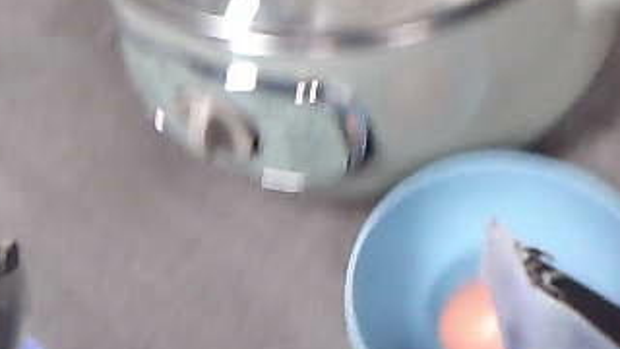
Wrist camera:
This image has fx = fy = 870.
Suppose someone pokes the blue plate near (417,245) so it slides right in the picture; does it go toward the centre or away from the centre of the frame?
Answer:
away from the centre
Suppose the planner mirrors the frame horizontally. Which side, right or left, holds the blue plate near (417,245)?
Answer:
left
